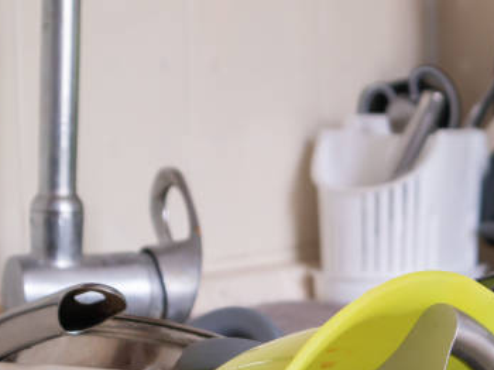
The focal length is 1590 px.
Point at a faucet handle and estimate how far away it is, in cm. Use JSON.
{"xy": [172, 249], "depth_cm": 112.8}
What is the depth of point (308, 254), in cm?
161.3
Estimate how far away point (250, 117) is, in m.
1.50
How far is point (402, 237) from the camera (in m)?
1.49
